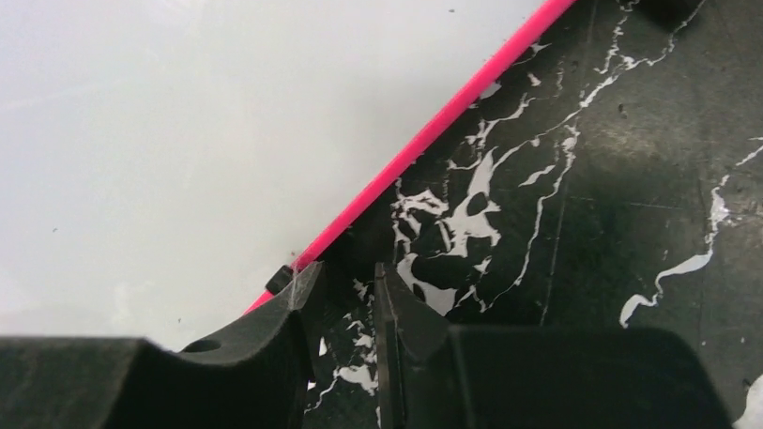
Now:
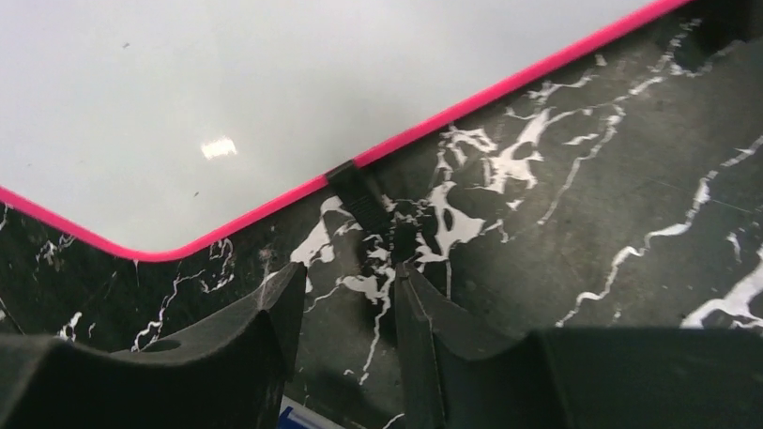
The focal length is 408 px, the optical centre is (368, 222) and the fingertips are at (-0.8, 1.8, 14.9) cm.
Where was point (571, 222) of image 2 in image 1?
[553, 276]
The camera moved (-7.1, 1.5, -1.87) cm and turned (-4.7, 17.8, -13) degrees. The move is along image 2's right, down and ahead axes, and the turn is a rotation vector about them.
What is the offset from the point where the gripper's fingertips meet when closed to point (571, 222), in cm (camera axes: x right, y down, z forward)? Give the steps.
Same point in image 1: (553, 276)
Lens distortion: small
Corrected for the turn = (553, 276) rotated by (4.7, -17.8, 13) degrees = (404, 262)
Disparity in x = 404 - 571 = -167 px
Pixels from centre = 404 - 368 = 36 px
Depth = (focal length * move right - pixels from centre * move ahead) / disparity = (408 * (-7.1) - 36 * (-1.87)) / (-167) = (-2896.8 - (-67.32)) / (-167) = -2829.48 / (-167) = 16.9 cm
Right of the camera = (x - centre x) * depth / focal length = (571 - 368) * 16.9 / 408 = 8.4 cm
Down from the camera = (y - centre y) * depth / focal length = (222 - 222) * 16.9 / 408 = 0.0 cm
Offset = (right, down, depth) - fingertips = (8.4, 0.0, 16.9) - (-0.8, 1.8, 14.9) = (9.2, -1.8, 2.0) cm
Would the fingertips close on that exact spot? no
